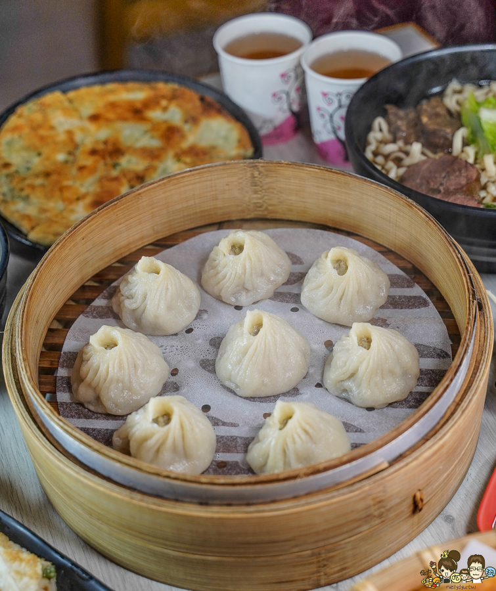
Looking at this photo, is the steamed soup dumpling at (169, 435) or the braised beef chunk at (445, 179) farther from where the picture was taken? the braised beef chunk
How wide do my fingers need to spread to hold the steamed soup dumpling at (169, 435)? Roughly is fine. Don't use digits. four centimetres
Along its longest axis, how long is the white teacup at (337, 88)? Roughly is fine. Don't use digits. eight centimetres
